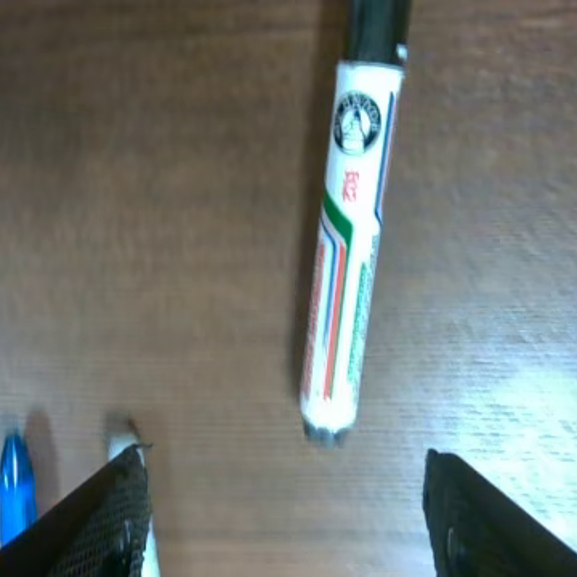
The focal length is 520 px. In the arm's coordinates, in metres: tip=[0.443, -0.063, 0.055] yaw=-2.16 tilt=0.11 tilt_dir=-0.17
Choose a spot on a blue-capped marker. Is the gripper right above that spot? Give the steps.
Blue-capped marker: pixel (18, 489)
Spot straight below the gripper: (299, 352)
Gap right in the picture ≈ -0.093 m
Gap up in the picture ≈ -0.056 m
Picture right, in the arm's axes = (cos(yaw), sin(yaw)) = (cos(-2.16), sin(-2.16)) = (-0.556, -0.831)
Picture up, in the arm's axes = (-sin(yaw), cos(yaw)) = (0.831, -0.556)
Move = gap right × picture right + gap up × picture up = -0.093 × (-0.556, -0.831) + (-0.056) × (0.831, -0.556) = (0.005, 0.108) m
Goal = tip + move = (0.443, -0.063) + (0.005, 0.108) = (0.448, 0.045) m
Distance to move = √(0.005² + 0.108²) = 0.108 m
Lined up (within 0.02 m)? 0.108 ≥ 0.02, so no
